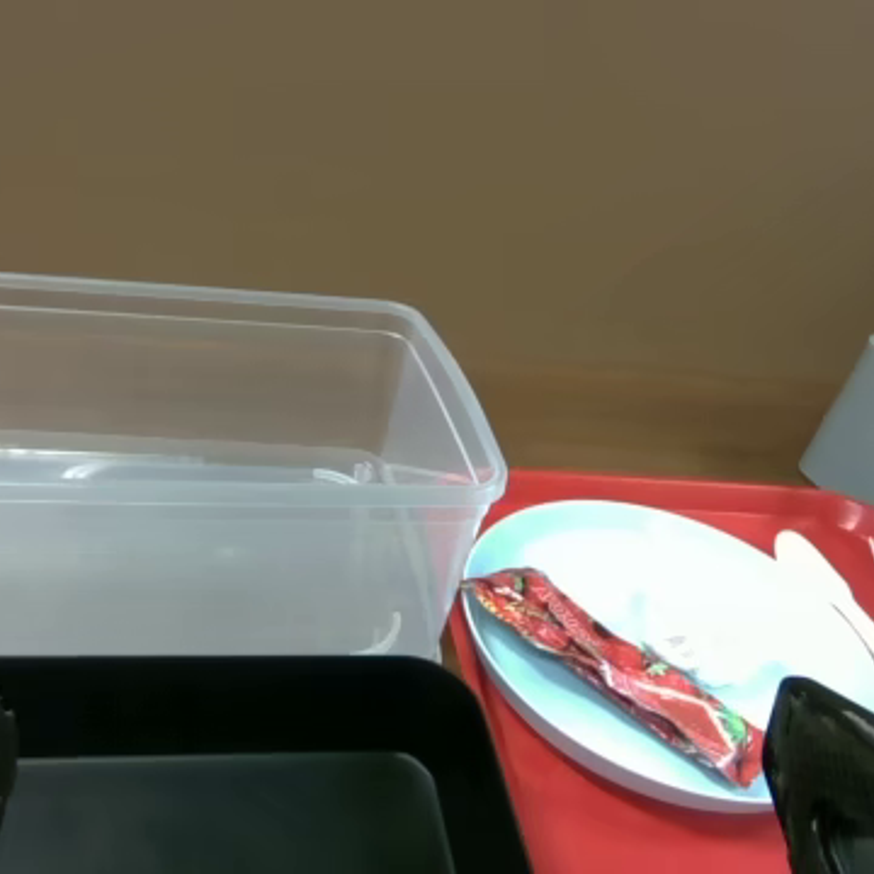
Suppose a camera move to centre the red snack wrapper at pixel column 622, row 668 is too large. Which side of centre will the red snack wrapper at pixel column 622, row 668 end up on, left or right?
left
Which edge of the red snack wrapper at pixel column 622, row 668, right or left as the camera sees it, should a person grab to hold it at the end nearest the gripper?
left
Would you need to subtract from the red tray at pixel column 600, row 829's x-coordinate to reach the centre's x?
yes
